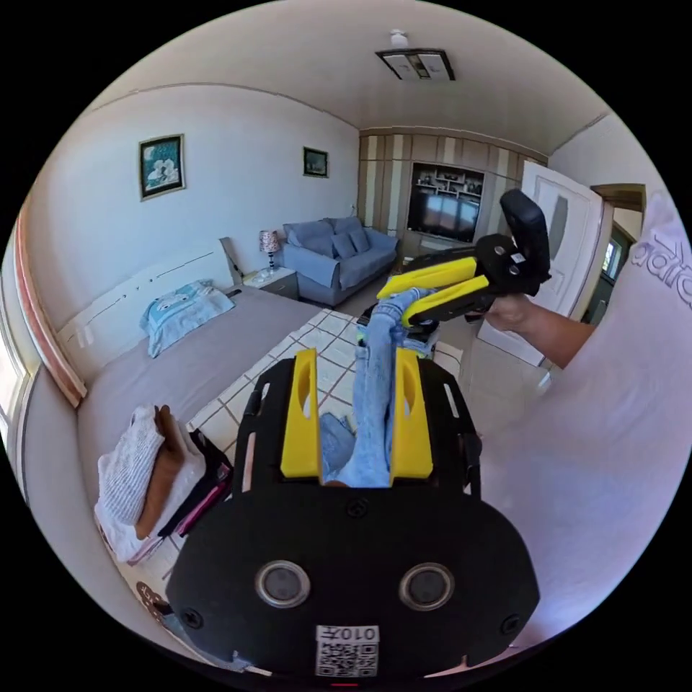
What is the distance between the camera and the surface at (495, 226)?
Close to 3163 millimeters.
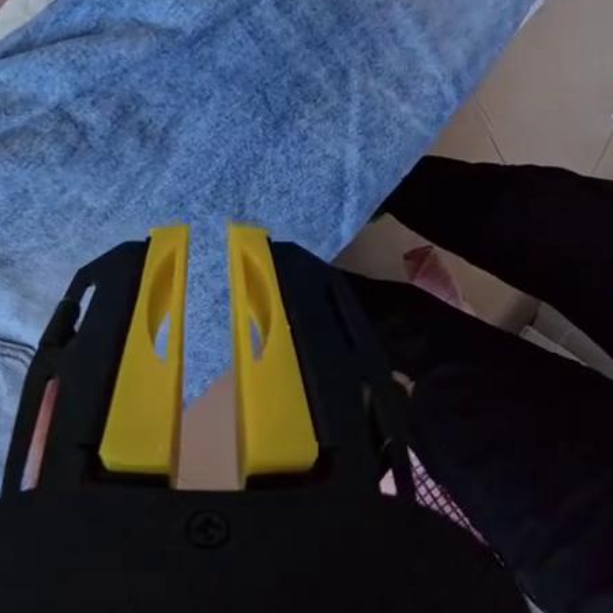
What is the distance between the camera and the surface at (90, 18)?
Close to 176 millimeters.
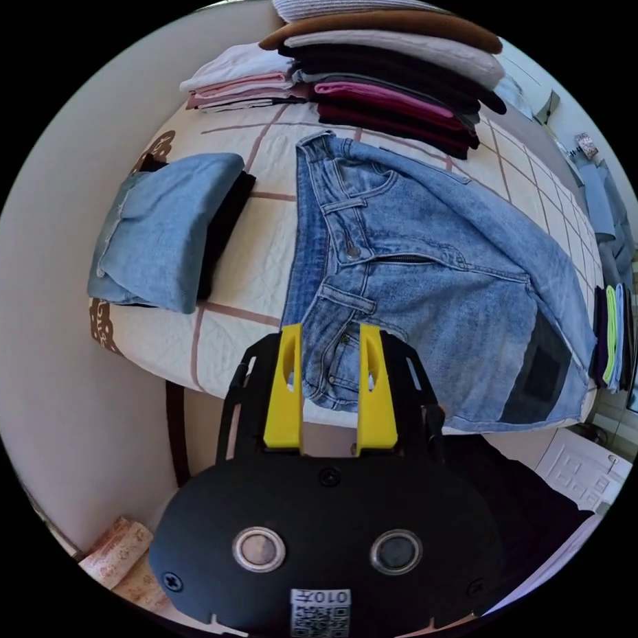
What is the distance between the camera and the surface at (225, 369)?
Close to 180 millimeters.
